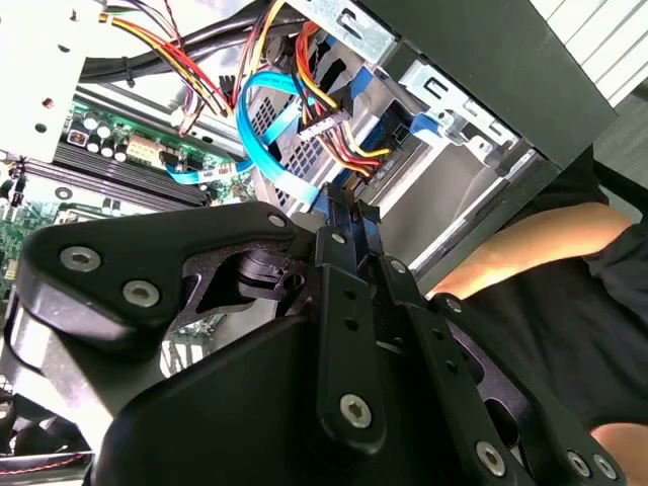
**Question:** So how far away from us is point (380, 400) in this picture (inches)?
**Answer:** 2.7 in

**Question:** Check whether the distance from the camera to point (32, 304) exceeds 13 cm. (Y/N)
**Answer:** N

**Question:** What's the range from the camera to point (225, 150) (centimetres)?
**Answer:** 33.8 cm

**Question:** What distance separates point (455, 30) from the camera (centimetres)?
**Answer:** 14.5 cm

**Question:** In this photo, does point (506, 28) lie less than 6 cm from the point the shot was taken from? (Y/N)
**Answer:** N

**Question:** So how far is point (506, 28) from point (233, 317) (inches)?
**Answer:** 15.8 in

